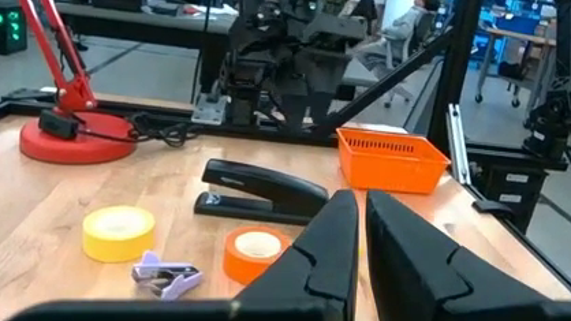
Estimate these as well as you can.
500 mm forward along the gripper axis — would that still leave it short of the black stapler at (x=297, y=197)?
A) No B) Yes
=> A
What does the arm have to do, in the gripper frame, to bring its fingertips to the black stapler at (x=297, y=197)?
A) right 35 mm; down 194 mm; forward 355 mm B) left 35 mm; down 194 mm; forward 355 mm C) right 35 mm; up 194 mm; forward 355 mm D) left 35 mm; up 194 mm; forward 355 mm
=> B
